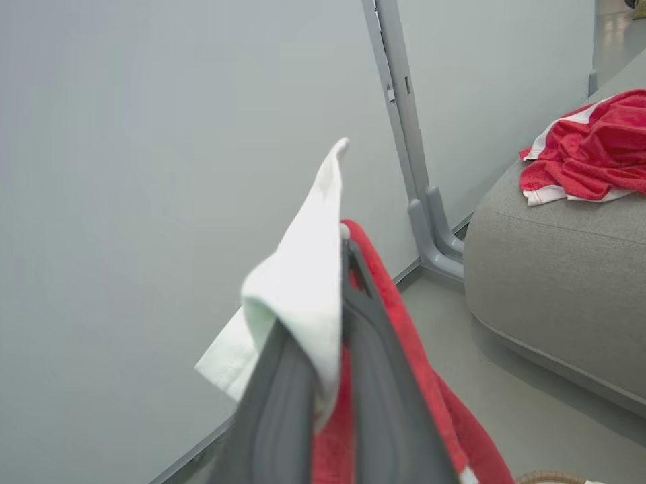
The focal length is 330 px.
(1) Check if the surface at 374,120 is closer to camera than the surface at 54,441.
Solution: no
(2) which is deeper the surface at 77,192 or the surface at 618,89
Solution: My answer is the surface at 618,89.
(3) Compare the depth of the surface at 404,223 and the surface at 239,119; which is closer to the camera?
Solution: The surface at 239,119 is closer.
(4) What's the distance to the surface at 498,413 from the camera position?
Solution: It's 0.558 meters away.
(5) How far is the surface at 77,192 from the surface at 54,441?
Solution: Close to 0.371 meters.
